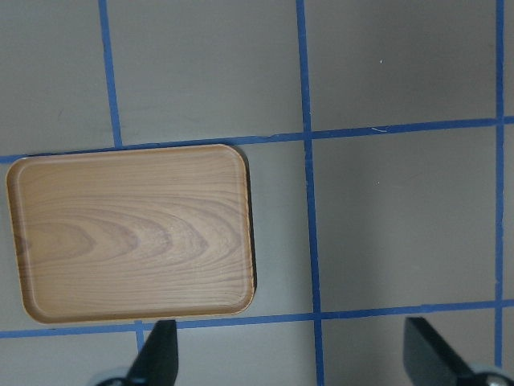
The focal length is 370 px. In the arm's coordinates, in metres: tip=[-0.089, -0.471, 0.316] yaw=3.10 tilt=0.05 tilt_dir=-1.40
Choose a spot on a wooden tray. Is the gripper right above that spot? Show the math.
Wooden tray: pixel (132, 233)
Spot straight below the gripper: (273, 221)
Offset right in the image: about -0.186 m
Offset up in the image: about -0.014 m
Image right, in the arm's axes = (cos(yaw), sin(yaw)) = (cos(3.10), sin(3.10)) = (-0.999, 0.042)
Image up, in the arm's axes = (-sin(yaw), cos(yaw)) = (-0.042, -0.999)
Move = offset right * image right + offset up * image up = -0.186 * (-0.999, 0.042) + (-0.014) * (-0.042, -0.999) = (0.186, 0.006) m
Target = tip + move = (-0.089, -0.471) + (0.186, 0.006) = (0.097, -0.465) m
Length of the move = sqrt(0.186^2 + 0.006^2) = 0.186 m
Lined up (within 0.02 m)? 0.186 >= 0.02, so no
